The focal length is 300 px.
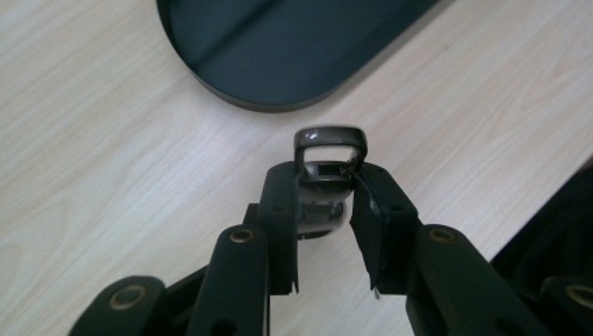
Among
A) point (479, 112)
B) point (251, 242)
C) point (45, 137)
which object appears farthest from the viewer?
point (479, 112)

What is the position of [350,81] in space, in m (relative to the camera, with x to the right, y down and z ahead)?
(0.042, -0.067, 0.235)

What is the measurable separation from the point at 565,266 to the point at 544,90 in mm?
166

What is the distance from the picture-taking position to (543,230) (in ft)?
0.93

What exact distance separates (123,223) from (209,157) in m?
0.08

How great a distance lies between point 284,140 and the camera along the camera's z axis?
0.749 ft

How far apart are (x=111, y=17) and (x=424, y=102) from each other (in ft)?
0.80

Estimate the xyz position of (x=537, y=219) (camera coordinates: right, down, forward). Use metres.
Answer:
(0.227, 0.048, 0.284)

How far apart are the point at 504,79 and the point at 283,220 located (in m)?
0.26

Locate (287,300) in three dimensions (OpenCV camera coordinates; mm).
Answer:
(-7, 98, 225)

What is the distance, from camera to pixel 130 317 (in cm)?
5.1

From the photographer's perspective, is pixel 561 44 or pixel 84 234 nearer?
pixel 84 234

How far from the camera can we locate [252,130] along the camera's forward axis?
0.23 metres

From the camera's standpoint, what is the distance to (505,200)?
0.805 ft

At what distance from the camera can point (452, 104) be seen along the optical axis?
24.3 cm

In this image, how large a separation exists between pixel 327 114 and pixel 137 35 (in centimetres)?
15.0

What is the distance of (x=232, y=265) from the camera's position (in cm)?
6.3

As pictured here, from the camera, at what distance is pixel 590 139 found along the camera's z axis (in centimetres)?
25.5

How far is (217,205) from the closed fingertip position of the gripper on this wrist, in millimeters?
129

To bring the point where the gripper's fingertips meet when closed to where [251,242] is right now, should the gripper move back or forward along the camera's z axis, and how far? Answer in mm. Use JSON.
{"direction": "back", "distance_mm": 43}

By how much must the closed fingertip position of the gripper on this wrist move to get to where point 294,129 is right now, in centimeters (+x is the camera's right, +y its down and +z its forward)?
(-1.1, -3.7, 11.6)

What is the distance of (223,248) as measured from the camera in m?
0.07

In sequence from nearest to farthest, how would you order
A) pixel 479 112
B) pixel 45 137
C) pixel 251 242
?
pixel 251 242
pixel 45 137
pixel 479 112

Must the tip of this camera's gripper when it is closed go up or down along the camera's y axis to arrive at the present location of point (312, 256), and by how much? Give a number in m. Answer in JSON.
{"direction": "down", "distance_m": 0.059}

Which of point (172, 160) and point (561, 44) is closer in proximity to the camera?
point (172, 160)

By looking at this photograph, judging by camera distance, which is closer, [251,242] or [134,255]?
[251,242]

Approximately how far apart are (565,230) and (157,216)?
1.196 feet
